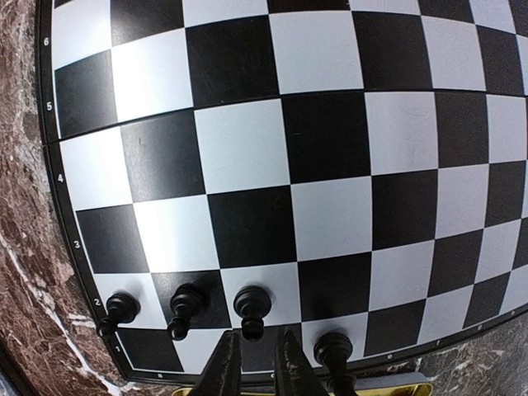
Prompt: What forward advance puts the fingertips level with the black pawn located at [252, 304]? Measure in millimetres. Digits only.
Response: 17

